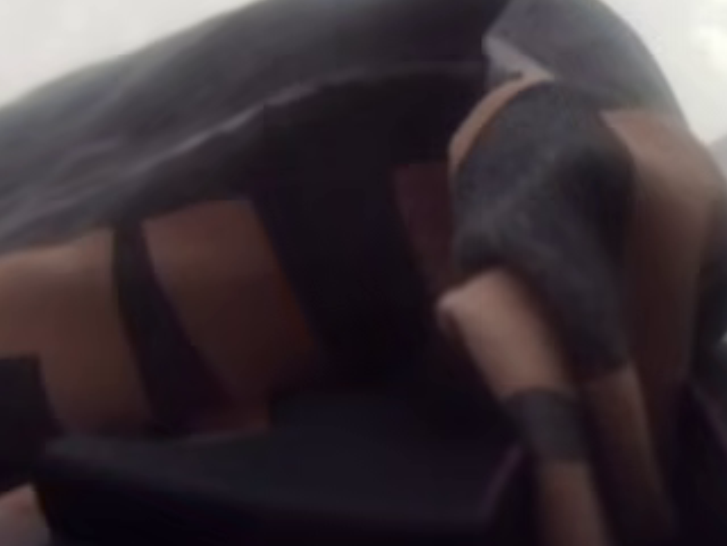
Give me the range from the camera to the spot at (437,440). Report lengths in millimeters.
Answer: 63 millimetres
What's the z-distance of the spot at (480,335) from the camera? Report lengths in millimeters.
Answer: 70 millimetres
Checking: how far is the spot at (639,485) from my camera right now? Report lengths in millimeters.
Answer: 69 millimetres
